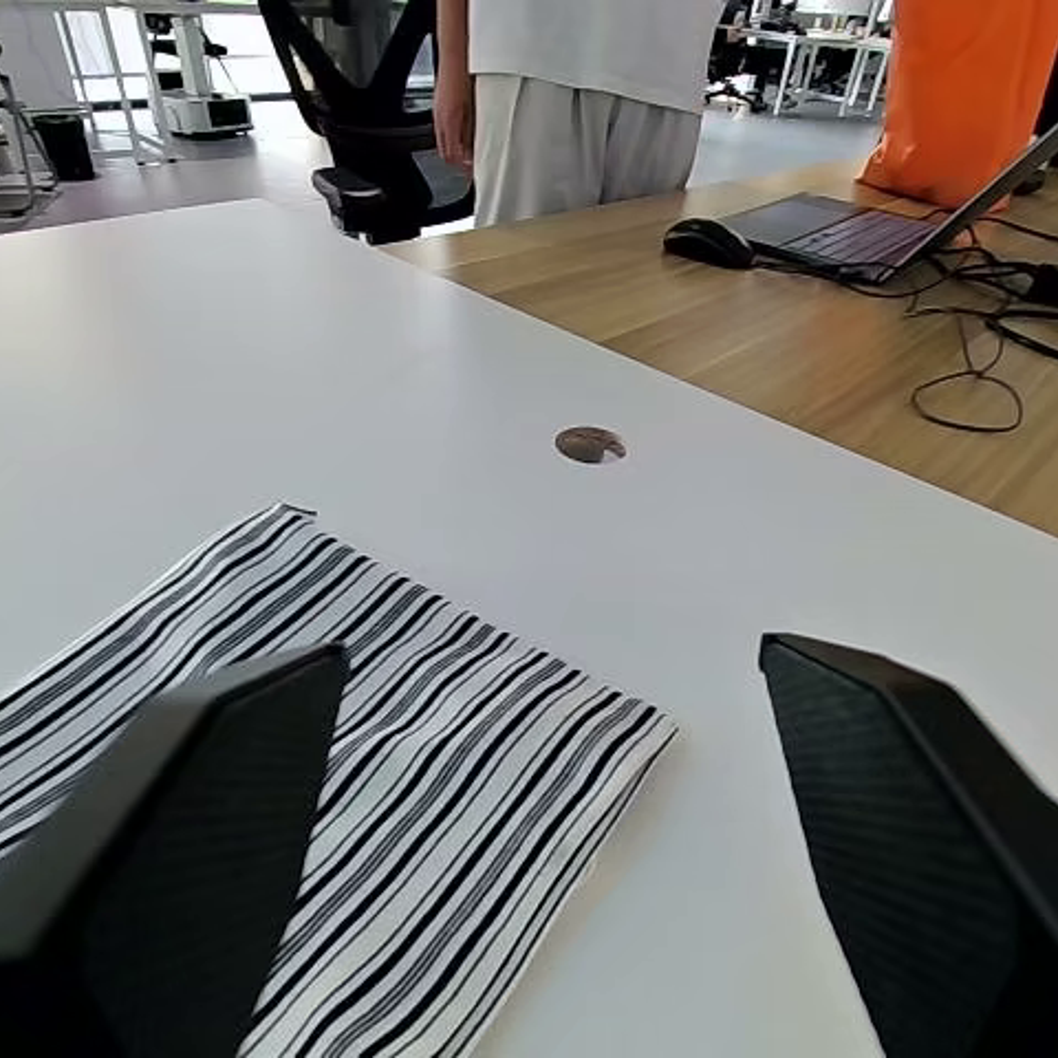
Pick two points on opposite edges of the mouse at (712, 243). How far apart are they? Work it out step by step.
Real size ≈ 9.6 cm
Endpoints: (667, 232), (755, 254)
Size in the image = √((755 - 667)² + (254 - 232)²) = 91 px
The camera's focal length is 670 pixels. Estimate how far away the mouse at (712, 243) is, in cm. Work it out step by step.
Depth = focal length · real size / size in the image = 670 · 9.6 / 91 = 70.7 cm
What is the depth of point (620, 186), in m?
0.889
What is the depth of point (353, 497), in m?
0.357
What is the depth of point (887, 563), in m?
0.345
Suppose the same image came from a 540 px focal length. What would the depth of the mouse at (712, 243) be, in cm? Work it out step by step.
Depth = focal length · real size / size in the image = 540 · 9.6 / 91 = 57.0 cm
